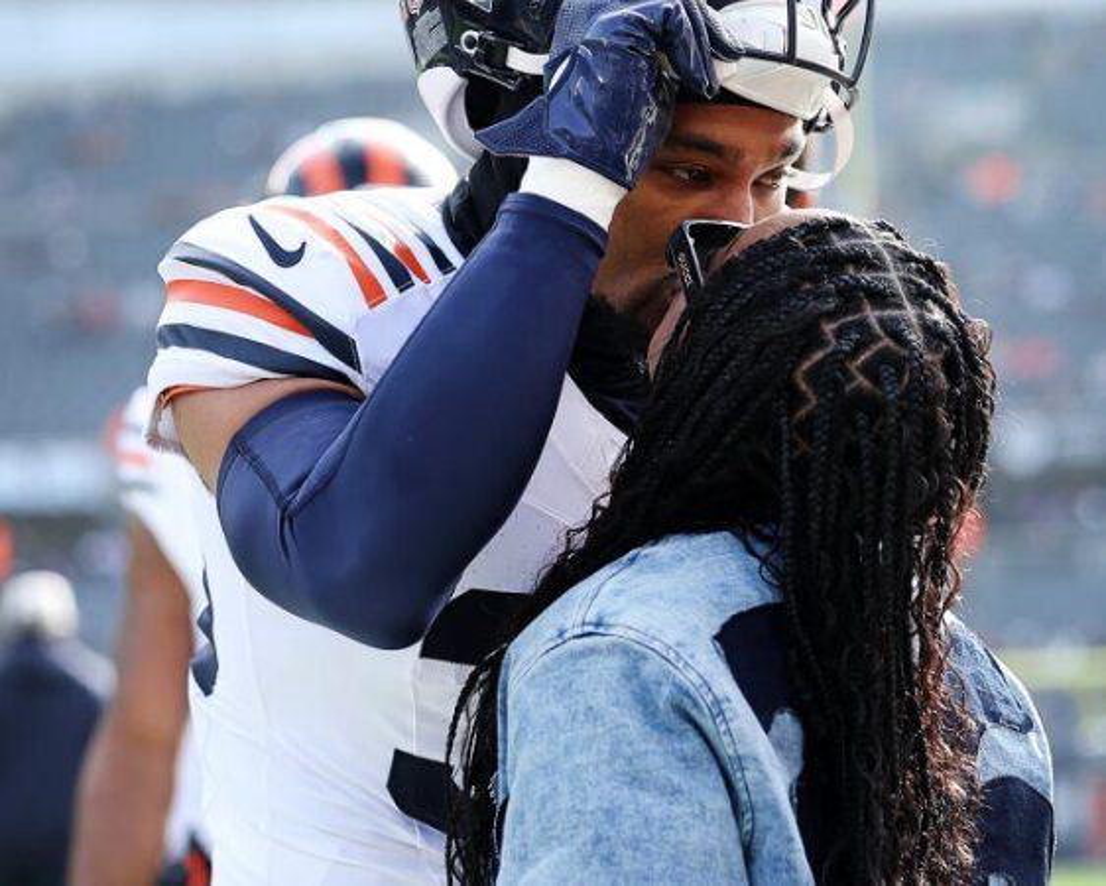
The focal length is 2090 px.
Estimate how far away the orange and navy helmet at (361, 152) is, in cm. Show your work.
Edges: (266, 178), (455, 167)
Physical size ~ 36.6 cm
Size in pixels = sqrt((455 - 266)**2 + (178 - 167)**2) = 189 px
Distance = focal length * physical size / size in pixels = 2090 * 36.6 / 189 = 404.7 cm
